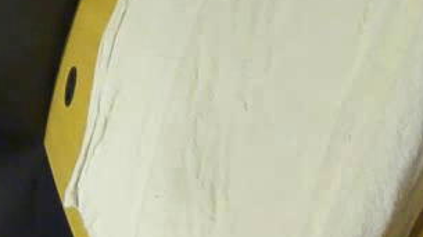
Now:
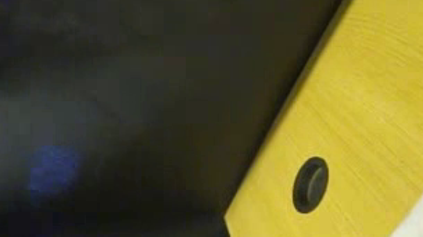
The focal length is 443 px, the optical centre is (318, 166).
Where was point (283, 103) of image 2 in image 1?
[58, 46]
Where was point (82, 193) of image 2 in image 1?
out of view
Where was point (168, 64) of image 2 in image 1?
out of view
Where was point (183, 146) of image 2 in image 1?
out of view
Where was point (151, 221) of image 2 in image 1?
out of view
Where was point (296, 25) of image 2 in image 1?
out of view
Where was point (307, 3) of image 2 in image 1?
out of view
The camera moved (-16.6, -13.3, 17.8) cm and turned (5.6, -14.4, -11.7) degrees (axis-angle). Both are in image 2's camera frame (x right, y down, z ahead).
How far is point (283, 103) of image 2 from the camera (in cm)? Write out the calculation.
In image 1: (58, 46)
Lens distortion: too large to triangulate
Depth by eye ~ 52.4 cm
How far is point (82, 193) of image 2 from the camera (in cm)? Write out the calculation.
In image 1: out of view, so can't triangulate
Depth by eye ~ 43.8 cm
